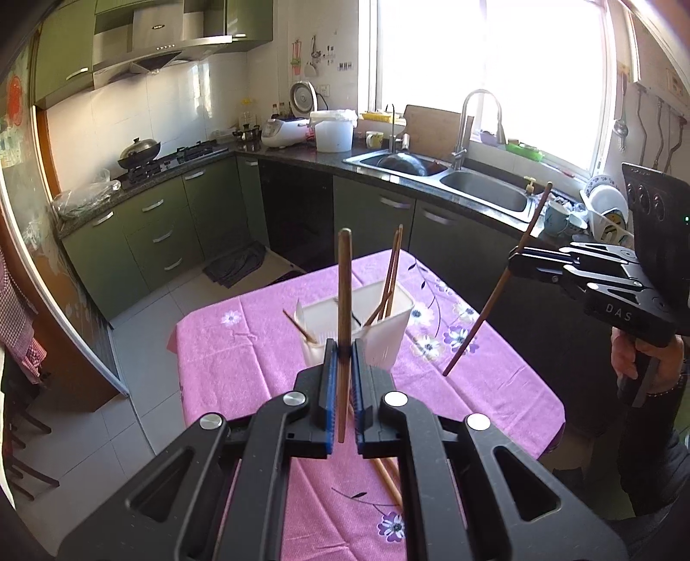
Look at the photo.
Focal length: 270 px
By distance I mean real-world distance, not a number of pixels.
### How far is the point at (234, 430) to the point at (276, 80)?
2208 mm

### Which object, the point at (448, 217) or the point at (234, 430), has more distance to the camera?
the point at (448, 217)

### What distance separates the point at (376, 224) from the camera?
1063 mm

### Camera-to-point at (525, 286) range?
723 mm

### Is the point at (276, 80) nearer the camera than the point at (465, 100), or is it the reverse?
the point at (465, 100)

### Please verify whether the lens is less than 300 mm from the point at (217, 327). Yes or no?
no

